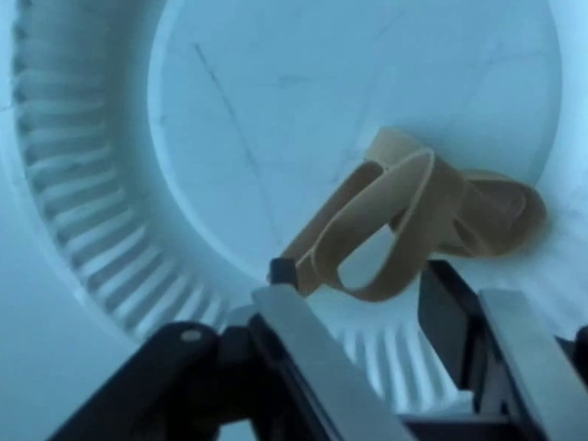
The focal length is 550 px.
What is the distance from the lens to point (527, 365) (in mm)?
105

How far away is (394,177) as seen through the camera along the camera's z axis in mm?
169

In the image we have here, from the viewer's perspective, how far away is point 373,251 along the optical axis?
0.200 m

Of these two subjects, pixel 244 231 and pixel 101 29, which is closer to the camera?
pixel 101 29

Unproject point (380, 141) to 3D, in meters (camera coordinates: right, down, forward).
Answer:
(0.029, -0.027, 0.187)

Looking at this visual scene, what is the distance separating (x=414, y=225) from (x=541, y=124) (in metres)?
0.063

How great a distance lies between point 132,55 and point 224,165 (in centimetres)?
4.6

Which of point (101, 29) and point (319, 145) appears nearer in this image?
point (101, 29)

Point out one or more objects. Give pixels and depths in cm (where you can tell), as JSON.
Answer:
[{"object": "plate", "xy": [68, 149], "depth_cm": 17.1}, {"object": "bands", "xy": [443, 208]}]

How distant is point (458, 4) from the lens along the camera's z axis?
0.586ft

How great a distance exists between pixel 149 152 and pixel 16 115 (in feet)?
0.139

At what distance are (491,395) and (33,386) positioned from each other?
0.167m

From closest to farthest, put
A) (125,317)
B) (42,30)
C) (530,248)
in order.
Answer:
(42,30) < (125,317) < (530,248)

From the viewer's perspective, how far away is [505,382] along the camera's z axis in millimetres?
111

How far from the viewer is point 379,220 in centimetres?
17.3

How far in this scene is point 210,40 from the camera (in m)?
0.175

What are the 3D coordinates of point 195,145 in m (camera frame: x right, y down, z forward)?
(-0.034, -0.025, 0.184)

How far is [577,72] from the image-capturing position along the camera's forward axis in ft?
0.617
